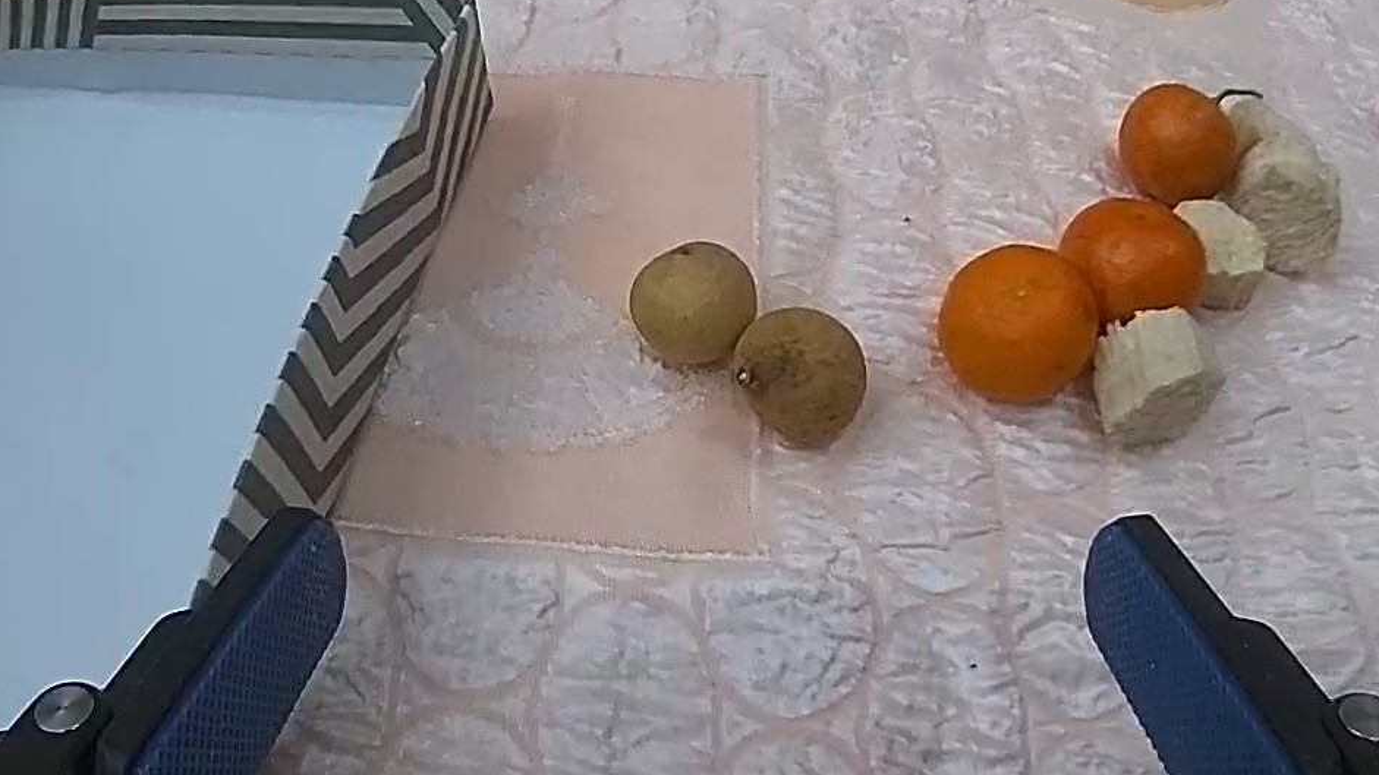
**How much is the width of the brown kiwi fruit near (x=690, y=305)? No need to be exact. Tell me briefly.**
Looks like 24 mm.

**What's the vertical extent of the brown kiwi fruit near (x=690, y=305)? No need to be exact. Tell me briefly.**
It's 21 mm tall.

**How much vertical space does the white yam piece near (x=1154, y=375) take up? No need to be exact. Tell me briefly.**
It stands 25 mm high.

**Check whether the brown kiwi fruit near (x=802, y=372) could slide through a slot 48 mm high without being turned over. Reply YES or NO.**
YES.

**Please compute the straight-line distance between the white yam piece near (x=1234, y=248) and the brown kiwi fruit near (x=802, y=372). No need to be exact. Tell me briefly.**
roughly 116 mm

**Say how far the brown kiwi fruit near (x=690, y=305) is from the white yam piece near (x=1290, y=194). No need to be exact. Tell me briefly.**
I get 155 mm.

